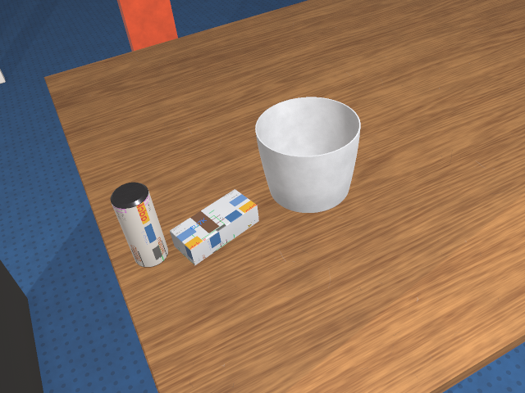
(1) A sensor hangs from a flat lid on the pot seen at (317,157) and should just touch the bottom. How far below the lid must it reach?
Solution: 5 in
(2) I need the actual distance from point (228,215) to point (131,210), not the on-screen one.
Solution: 6 in
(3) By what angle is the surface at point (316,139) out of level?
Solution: 83 degrees
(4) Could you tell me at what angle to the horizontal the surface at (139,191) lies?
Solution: 1 degree
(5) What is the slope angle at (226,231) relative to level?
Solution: 89 degrees
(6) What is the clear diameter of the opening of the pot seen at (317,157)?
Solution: 6 in
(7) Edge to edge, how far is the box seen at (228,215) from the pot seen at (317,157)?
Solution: 2 in
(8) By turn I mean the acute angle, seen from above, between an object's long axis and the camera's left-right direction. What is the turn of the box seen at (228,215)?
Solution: 42 degrees
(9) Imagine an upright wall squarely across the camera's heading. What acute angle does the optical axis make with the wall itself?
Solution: 48 degrees
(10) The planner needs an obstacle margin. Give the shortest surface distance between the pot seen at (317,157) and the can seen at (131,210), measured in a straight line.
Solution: 7 in
